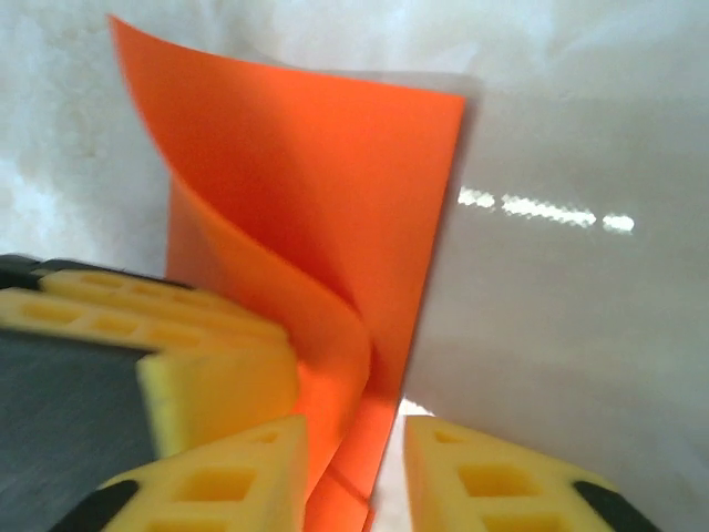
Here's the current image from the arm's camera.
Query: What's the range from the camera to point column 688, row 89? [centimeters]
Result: 6.1 cm
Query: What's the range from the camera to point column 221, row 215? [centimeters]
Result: 12.4 cm
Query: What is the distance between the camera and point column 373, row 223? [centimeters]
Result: 9.5 cm
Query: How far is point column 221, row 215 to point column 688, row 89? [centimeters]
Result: 10.6 cm
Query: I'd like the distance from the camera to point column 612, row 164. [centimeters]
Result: 6.8 cm
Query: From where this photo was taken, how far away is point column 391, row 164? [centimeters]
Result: 9.0 cm
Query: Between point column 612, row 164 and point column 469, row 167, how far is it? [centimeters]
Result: 2.3 cm
